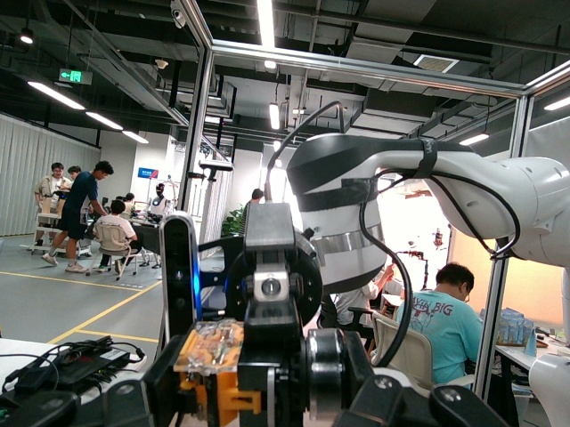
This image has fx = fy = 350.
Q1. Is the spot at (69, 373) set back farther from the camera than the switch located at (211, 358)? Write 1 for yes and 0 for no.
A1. 1

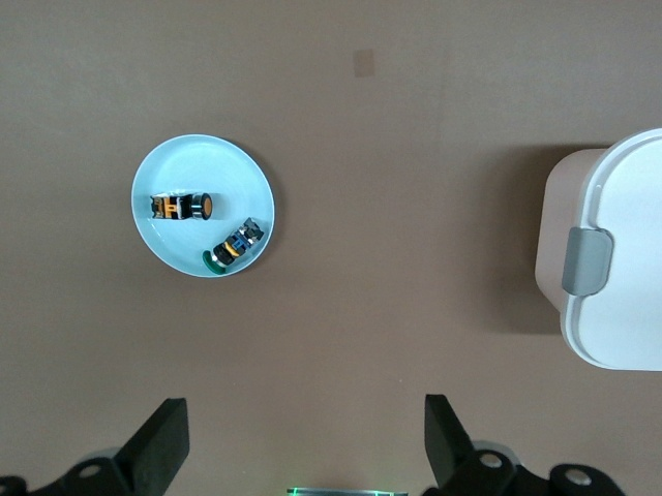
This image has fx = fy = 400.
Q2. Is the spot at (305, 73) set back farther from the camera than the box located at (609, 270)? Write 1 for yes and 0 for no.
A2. 1

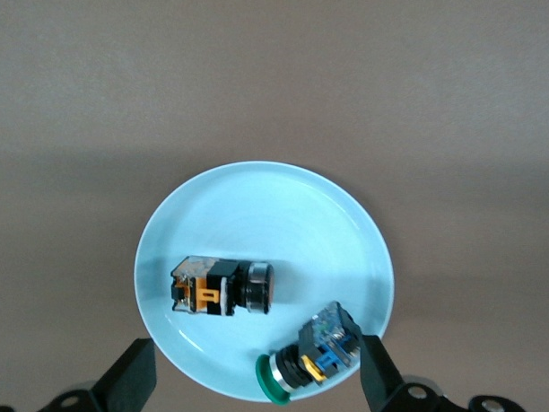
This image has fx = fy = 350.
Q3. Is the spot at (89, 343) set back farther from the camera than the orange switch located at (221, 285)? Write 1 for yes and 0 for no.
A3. 1

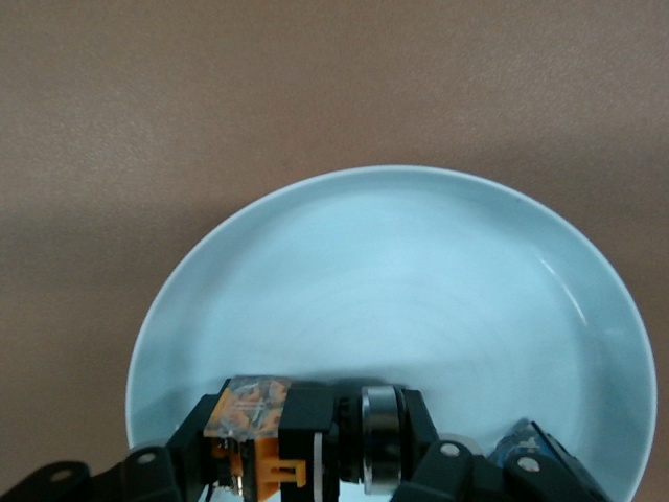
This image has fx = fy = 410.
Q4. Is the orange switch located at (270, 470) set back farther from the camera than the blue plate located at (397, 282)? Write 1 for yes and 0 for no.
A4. 0

